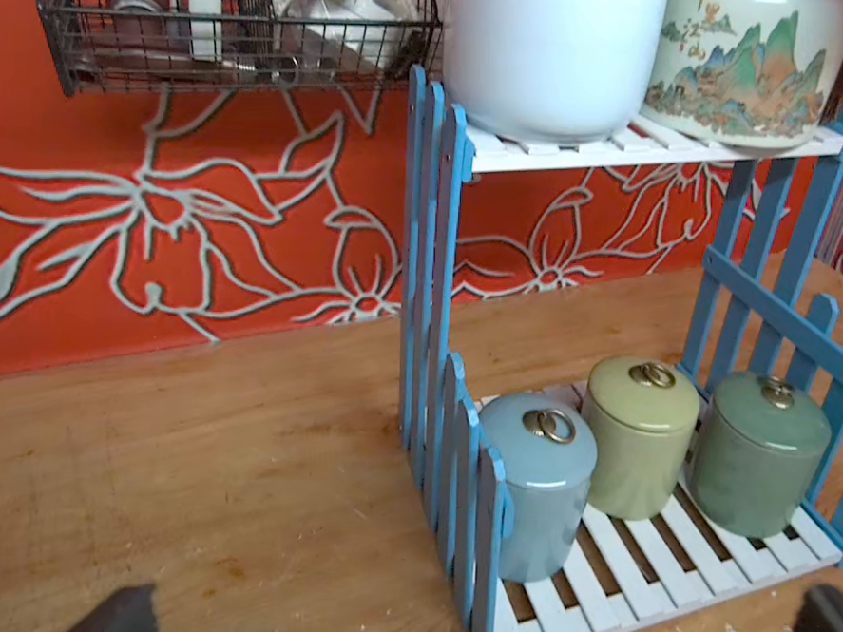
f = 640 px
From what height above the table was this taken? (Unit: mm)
roughly 390 millimeters

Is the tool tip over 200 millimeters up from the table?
yes

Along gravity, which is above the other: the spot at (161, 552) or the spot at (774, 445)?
the spot at (774, 445)

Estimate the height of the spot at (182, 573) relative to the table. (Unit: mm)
roughly 0 millimeters

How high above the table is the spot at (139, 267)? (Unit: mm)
roughly 71 millimeters

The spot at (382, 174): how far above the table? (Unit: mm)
roughly 139 millimeters

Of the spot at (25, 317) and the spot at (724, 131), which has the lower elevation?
the spot at (25, 317)

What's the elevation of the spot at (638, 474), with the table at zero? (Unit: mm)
roughly 59 millimeters

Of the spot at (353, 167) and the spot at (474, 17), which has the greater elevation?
the spot at (474, 17)

